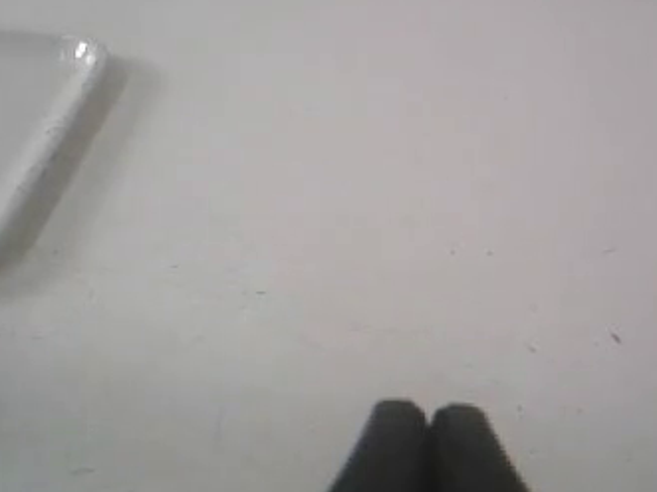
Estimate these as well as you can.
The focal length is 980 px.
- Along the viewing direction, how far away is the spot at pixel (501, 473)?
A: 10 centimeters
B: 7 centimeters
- A
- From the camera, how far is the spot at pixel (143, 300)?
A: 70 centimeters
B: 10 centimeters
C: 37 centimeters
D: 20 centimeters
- C
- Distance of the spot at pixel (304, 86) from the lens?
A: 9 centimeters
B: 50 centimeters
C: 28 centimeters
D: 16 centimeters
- B
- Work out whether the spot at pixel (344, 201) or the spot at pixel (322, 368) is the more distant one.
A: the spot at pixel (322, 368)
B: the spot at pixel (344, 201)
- B
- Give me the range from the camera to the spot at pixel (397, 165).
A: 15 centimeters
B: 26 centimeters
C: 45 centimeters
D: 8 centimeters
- C
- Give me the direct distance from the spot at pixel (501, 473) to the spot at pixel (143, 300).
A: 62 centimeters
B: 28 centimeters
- B
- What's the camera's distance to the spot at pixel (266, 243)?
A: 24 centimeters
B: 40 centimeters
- B
